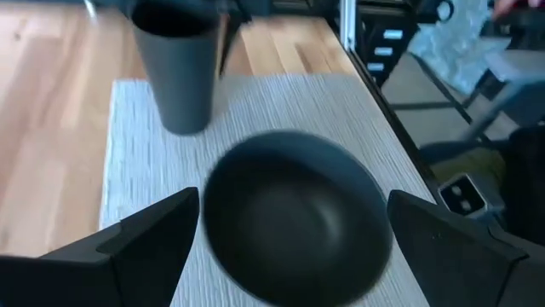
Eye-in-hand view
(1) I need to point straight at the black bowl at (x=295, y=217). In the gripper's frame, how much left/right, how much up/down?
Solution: right: 1.1 cm and down: 9.6 cm
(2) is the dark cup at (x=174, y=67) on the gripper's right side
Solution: nope
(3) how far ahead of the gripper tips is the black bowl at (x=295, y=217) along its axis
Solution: approx. 14.0 cm
